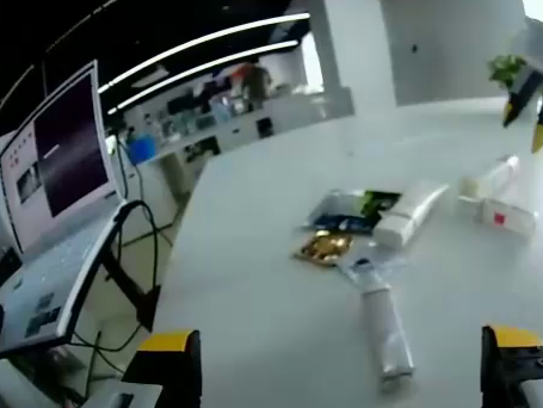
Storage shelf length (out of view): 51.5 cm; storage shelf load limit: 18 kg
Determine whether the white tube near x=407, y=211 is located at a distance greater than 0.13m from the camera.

Yes

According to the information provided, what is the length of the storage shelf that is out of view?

The storage shelf is stated to be 51.5 cm long.

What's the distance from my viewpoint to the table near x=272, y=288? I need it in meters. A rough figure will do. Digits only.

0.28

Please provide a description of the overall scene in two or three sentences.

The photo shows an indoor room with a white table on which several small packets and pale, elongated items are lying. An open device with a lit screen stands to the left, and a cluttered counter is visible in the background beneath bright strip lights. Black and yellow gripper parts appear at the lower edges of the view.

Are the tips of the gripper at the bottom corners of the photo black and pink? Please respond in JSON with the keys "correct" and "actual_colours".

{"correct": false, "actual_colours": "black and yellow"}

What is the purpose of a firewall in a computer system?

A firewall monitors network traffic and blocks connections that do not comply with its security rules.

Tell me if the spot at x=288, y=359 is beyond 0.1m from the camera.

Yes

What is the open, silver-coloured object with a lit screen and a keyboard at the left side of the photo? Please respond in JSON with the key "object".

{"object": "laptop"}

